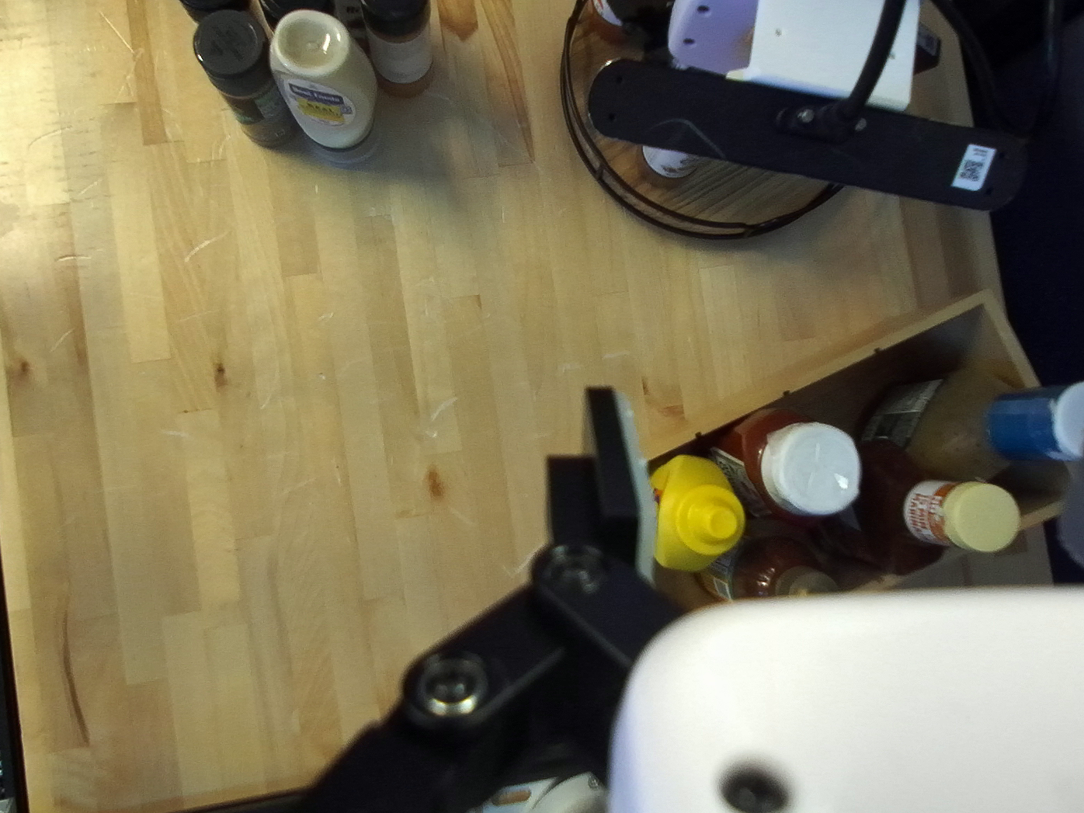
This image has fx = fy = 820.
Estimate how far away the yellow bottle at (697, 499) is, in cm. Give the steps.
Physical span ≈ 6.8 cm
Endpoints: (695, 456), (701, 569)
Apparent span = sqrt((701 - 695)^2 + (569 - 456)^2) = 113 px
Distance = focal length * physical span / apparent span = 820 * 6.8 / 113 = 49.3 cm
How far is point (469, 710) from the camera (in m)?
0.10
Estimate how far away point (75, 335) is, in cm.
58.0
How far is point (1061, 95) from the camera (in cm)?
76.3
